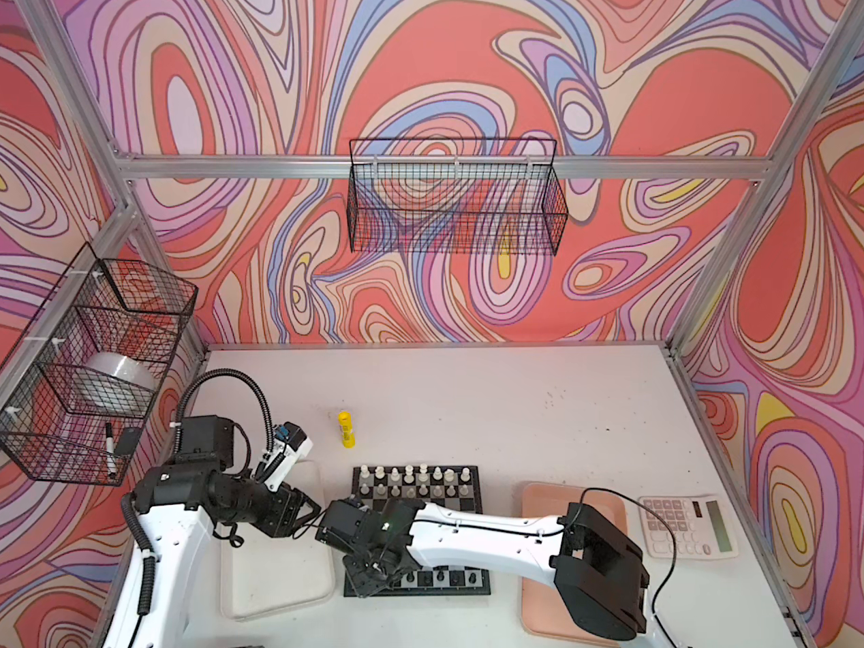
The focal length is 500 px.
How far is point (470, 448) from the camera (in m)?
1.050
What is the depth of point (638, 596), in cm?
52.4
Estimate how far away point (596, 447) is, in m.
1.066
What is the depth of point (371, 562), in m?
0.616
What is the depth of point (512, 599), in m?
0.854
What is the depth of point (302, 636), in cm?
82.7
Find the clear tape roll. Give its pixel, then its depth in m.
(133, 370), 0.746 m
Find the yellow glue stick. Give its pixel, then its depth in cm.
(345, 418), 98.9 cm
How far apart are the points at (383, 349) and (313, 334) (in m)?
0.179
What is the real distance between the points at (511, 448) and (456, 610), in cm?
35.0
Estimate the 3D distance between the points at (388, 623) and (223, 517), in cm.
37.3
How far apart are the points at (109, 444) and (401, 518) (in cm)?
46.1
